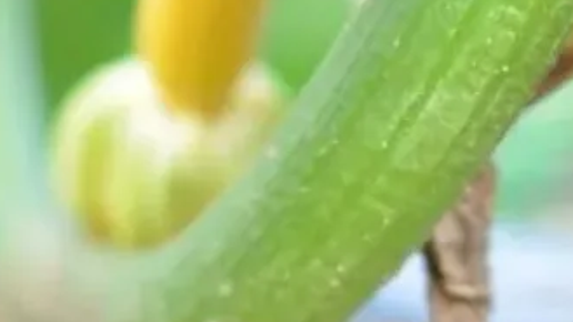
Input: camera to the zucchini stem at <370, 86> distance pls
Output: 46.2 centimeters.
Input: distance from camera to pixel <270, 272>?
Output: 48.1 centimeters.
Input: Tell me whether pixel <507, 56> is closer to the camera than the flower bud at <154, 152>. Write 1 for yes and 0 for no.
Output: 1
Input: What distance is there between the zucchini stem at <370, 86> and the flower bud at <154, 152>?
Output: 13.6 centimeters.
